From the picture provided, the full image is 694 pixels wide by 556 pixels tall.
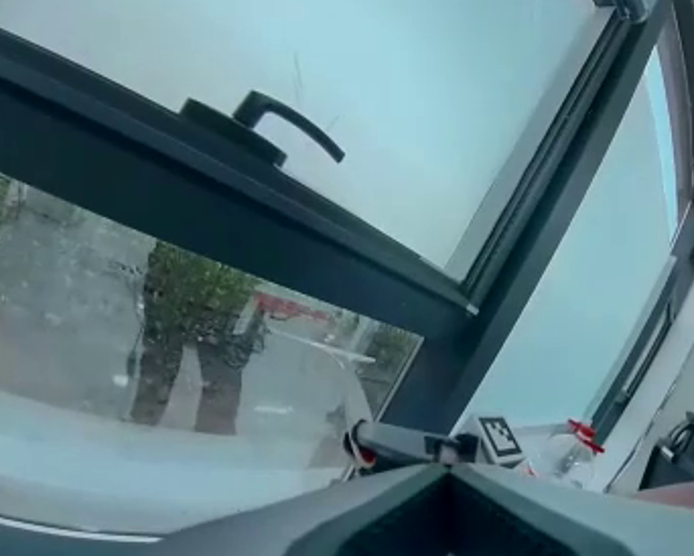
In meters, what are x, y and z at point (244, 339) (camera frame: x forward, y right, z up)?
(0.481, -0.160, -0.092)

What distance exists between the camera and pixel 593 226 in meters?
0.745

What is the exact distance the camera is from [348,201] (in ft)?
1.395

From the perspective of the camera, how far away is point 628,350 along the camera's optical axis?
1.258m

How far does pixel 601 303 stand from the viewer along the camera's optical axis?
3.077 ft

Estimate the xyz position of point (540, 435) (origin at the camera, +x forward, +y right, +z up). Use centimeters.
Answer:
(109.1, 85.0, -72.8)

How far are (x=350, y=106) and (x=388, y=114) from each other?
0.058 m

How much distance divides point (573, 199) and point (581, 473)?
3.750ft

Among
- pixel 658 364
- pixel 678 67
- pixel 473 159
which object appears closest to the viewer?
pixel 473 159

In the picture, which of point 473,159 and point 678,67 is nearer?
point 473,159

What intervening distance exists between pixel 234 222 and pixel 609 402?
207.8 centimetres

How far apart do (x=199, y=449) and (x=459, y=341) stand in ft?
1.661

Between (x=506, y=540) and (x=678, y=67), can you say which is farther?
(x=678, y=67)

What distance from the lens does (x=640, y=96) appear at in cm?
64.5

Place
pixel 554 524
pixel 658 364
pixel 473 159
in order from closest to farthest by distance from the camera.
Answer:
pixel 554 524 → pixel 473 159 → pixel 658 364

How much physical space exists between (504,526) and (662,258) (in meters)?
2.123

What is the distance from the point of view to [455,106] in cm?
43.8

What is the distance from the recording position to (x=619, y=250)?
878mm

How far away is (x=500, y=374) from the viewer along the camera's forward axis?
77.2cm

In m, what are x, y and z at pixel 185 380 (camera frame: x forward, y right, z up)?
(0.464, -0.256, -0.151)

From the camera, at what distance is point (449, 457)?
0.267 meters

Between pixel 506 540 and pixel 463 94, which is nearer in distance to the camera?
pixel 506 540

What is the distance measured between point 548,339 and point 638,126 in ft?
2.729
